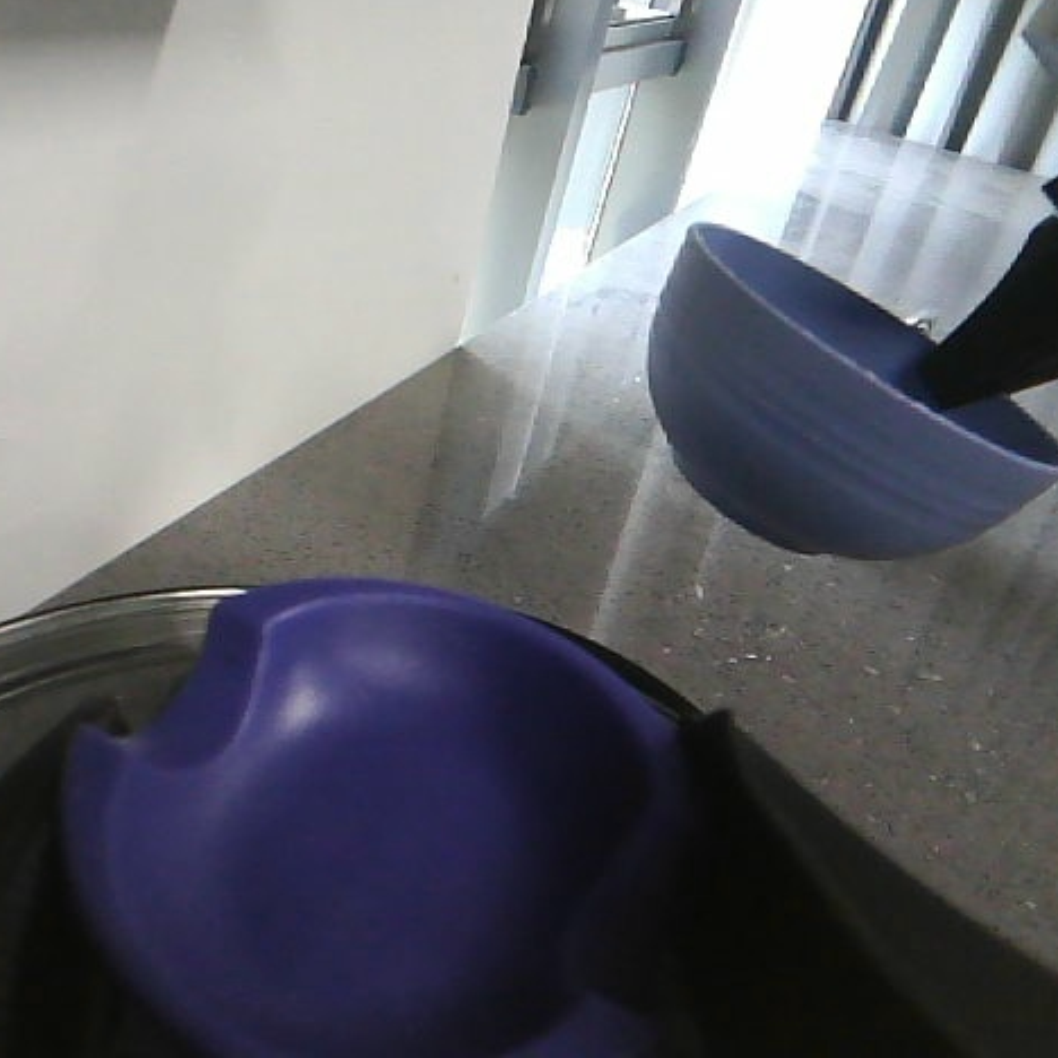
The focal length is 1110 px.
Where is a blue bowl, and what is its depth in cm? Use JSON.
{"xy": [799, 423], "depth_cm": 33.1}
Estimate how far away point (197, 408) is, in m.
0.570
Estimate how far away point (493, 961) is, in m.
0.097
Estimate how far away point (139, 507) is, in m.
0.560
